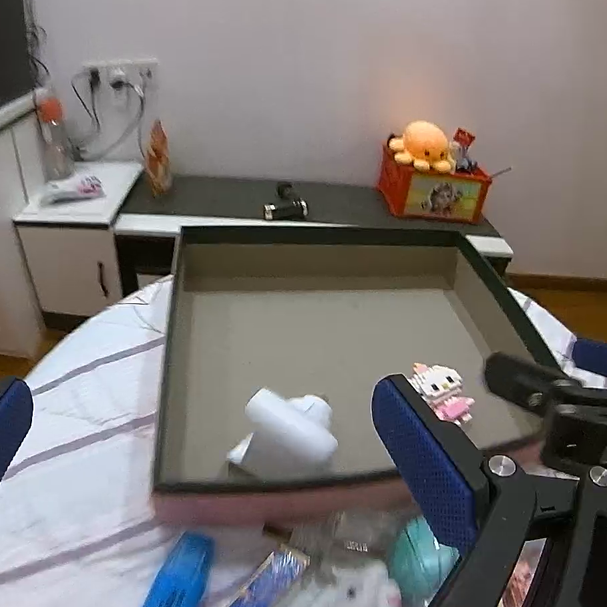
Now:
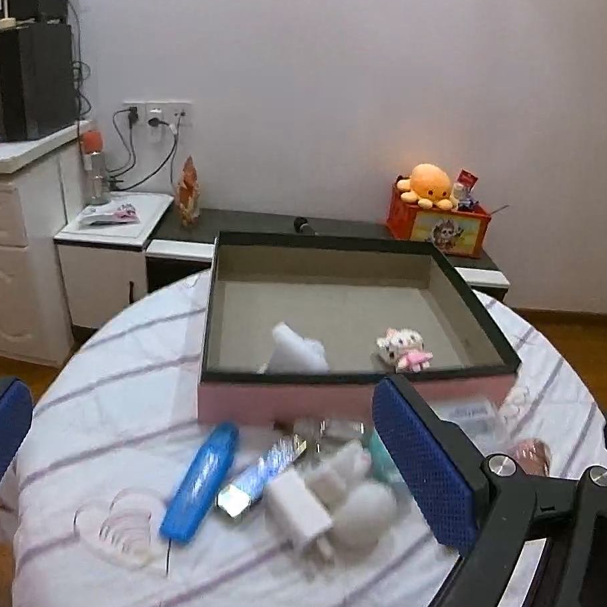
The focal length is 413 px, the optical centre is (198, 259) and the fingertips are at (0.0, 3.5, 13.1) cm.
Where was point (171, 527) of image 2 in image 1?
out of view
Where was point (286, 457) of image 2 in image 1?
[280, 583]
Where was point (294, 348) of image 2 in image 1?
[284, 427]
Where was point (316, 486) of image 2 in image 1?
out of view
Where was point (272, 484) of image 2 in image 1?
out of view
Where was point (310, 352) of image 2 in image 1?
[306, 427]
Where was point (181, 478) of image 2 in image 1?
out of view
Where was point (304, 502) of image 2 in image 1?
out of view
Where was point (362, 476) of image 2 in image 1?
out of view
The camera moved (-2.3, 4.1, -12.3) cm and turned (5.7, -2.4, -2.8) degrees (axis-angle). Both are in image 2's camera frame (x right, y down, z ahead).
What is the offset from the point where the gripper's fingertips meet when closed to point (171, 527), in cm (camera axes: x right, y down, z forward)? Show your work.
Same point in image 1: out of view, so can't triangulate
Depth by eye ≈ 21.7 cm
Right of the camera ≈ -1.6 cm
Down from the camera ≈ 16.7 cm
From the fingertips = (right, down, depth) - fingertips = (-1.6, 16.7, 21.7) - (0.0, 3.5, 13.1) = (-1.6, 13.2, 8.6) cm
Would the fingertips close on that exact spot? no
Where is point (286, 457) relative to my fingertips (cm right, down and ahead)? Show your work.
Same point in image 1: (280, 583)
Lens distortion: too large to triangulate
Depth by eye ≈ 26.7 cm
Right of the camera ≈ 6.3 cm
Down from the camera ≈ 14.2 cm
From the fingertips = (right, down, depth) - fingertips = (6.3, 14.2, 26.7) - (0.0, 3.5, 13.1) = (6.3, 10.7, 13.6) cm
Would the fingertips close on that exact spot? no
